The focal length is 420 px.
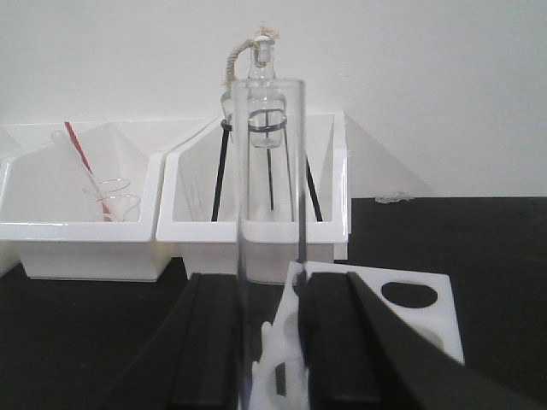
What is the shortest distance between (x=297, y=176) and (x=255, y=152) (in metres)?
0.068

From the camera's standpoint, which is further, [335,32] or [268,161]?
[335,32]

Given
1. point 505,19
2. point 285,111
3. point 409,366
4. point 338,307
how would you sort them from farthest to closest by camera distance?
point 505,19 → point 285,111 → point 338,307 → point 409,366

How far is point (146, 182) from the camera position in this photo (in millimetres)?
365

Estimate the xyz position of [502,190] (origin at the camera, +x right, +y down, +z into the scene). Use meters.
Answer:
(0.283, -0.001, 0.530)

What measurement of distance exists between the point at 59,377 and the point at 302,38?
0.413 metres

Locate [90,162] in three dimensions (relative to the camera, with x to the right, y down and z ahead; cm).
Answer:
(-21.7, -3.4, 50.3)

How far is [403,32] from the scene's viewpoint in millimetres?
483

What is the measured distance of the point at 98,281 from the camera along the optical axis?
397 millimetres

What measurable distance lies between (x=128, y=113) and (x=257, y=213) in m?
0.352

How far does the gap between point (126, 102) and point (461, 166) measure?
43.4 centimetres

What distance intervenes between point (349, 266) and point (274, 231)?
16.4 centimetres

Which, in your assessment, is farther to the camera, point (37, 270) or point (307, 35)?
point (307, 35)

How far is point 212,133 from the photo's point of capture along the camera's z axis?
462mm

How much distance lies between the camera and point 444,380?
64 mm

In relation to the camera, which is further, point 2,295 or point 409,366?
point 2,295

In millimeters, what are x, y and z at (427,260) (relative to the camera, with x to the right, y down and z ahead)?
(145, 66, 400)

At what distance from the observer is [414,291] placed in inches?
13.93

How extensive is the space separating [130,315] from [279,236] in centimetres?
17.1

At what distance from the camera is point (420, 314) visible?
12.81 inches

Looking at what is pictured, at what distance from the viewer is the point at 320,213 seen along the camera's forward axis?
1.387 feet

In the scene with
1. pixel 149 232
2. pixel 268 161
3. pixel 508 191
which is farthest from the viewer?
pixel 508 191

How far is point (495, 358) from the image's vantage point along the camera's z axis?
0.281m
